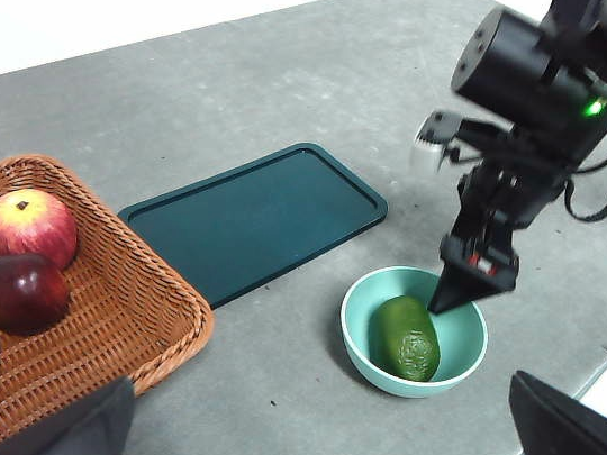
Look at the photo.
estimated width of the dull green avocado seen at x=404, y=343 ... 56 millimeters
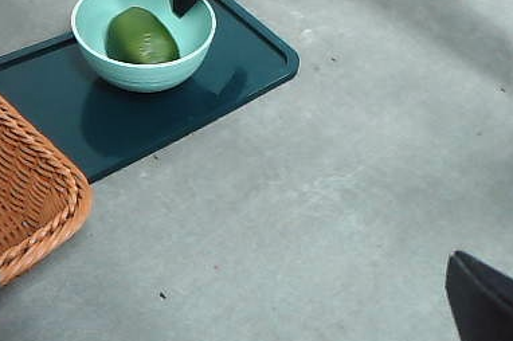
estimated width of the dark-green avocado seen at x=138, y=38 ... 58 millimeters
